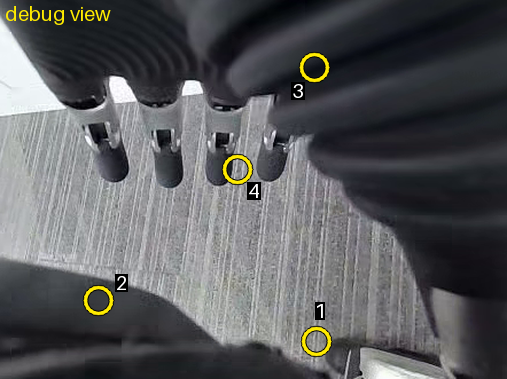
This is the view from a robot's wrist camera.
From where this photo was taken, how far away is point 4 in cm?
About 71.4 centimeters.
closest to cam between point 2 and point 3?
Point 3.
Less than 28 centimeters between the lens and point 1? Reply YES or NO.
NO.
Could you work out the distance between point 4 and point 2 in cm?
About 62.7 centimeters.
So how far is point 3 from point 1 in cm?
About 59.2 centimeters.
